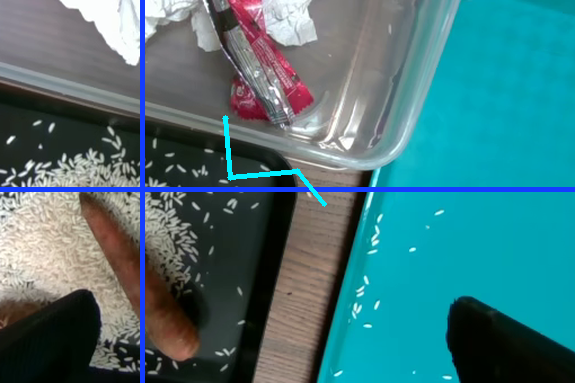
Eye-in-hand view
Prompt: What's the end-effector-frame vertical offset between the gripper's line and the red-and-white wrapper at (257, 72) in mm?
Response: Up 37 mm.

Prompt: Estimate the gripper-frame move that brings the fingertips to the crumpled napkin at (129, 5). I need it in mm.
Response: Left 80 mm; up 71 mm; forward 150 mm.

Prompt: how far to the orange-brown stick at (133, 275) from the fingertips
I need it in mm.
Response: 163 mm.

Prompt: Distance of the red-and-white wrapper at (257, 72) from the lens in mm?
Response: 203 mm.

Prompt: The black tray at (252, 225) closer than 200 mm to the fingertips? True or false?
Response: True.

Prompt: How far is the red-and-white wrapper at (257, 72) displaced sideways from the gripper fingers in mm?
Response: Left 10 mm.

